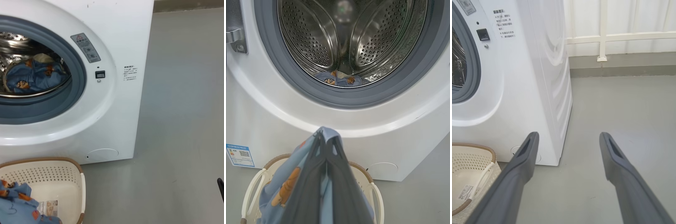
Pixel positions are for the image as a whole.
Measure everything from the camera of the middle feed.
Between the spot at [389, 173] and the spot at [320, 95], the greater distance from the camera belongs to the spot at [389, 173].
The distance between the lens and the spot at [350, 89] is 35.3 centimeters.
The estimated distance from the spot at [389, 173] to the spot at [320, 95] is 37.3 centimeters.
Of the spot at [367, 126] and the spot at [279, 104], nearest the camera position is the spot at [279, 104].
